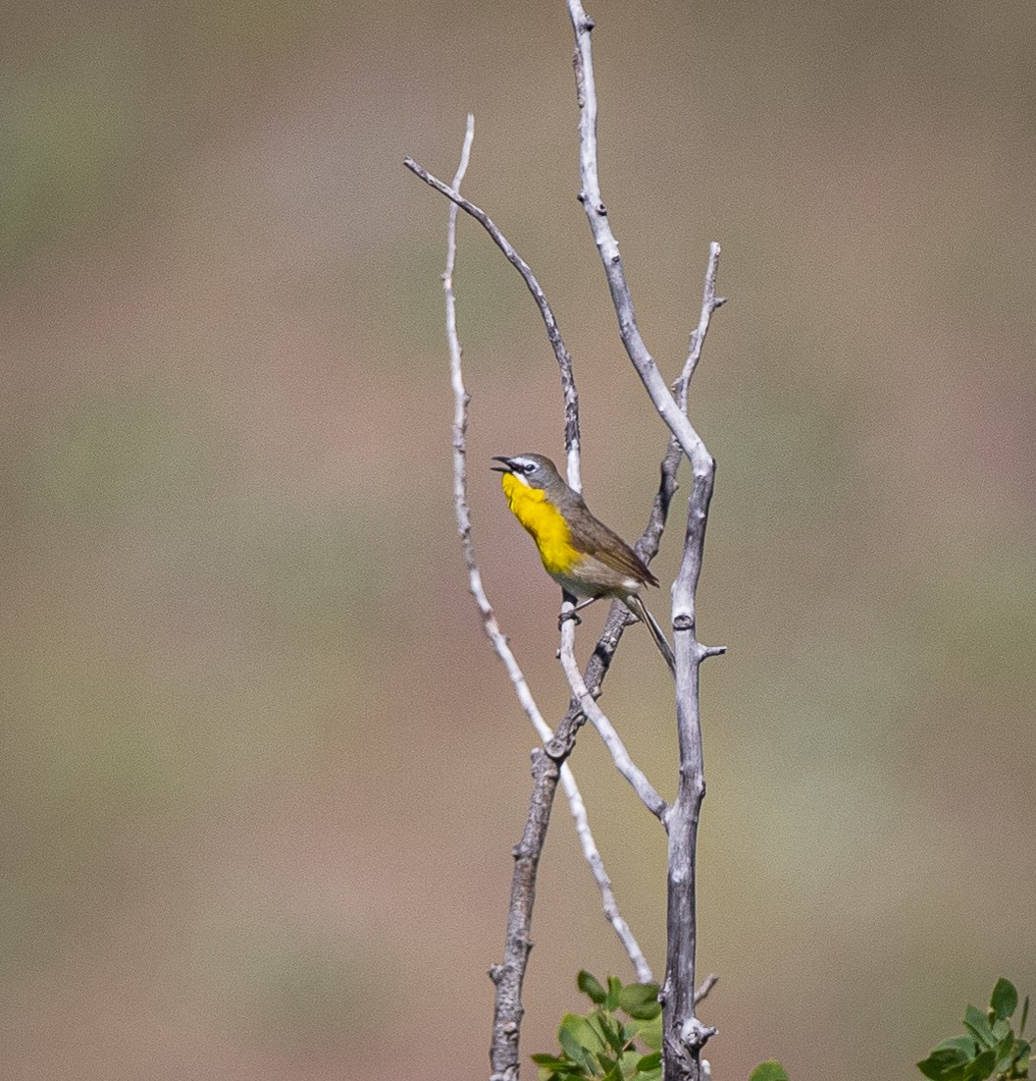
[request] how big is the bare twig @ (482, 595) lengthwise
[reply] around 52 centimetres
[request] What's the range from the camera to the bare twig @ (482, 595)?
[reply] around 118 centimetres
